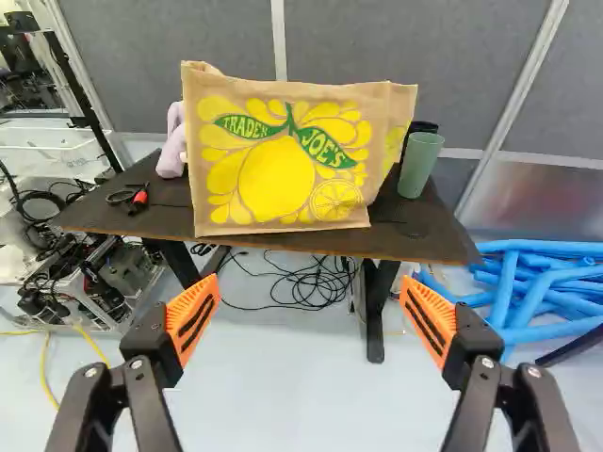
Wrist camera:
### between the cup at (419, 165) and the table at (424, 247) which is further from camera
The cup is the farther one.

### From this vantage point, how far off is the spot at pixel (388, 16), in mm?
I'd estimate 706 millimetres.

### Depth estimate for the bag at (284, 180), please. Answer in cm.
51.3 centimetres, roughly.

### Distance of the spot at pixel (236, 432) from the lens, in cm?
It's about 75.2 centimetres away.

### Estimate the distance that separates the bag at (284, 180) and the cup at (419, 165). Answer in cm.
It's about 39.2 centimetres.

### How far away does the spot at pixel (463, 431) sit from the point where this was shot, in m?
It's about 0.079 metres away.

